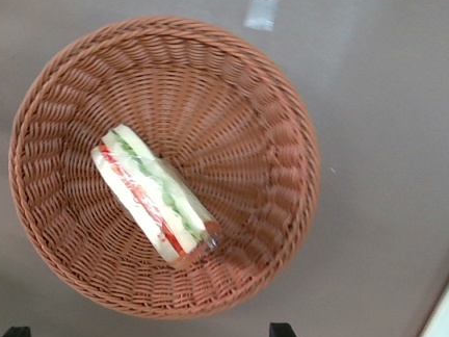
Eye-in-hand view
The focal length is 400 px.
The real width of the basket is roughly 29.2cm.
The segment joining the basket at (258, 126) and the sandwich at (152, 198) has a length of 14.0cm.
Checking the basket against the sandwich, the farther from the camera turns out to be the basket.
